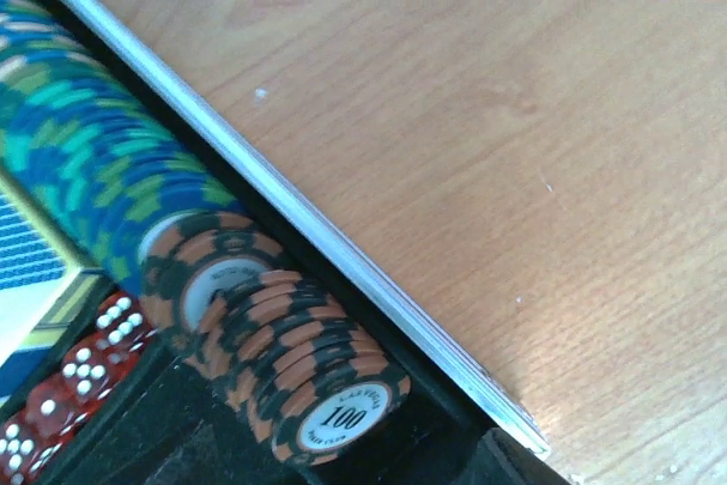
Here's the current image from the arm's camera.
Work out how much the end effector should move sideways and vertically to point at the card box at pixel column 10, row 262. I need it in cm. Answer: Left: 9.9 cm / up: 1.6 cm
After going 12 cm forward, am I still short of the card box at pixel column 10, row 262? (Y/N) Answer: N
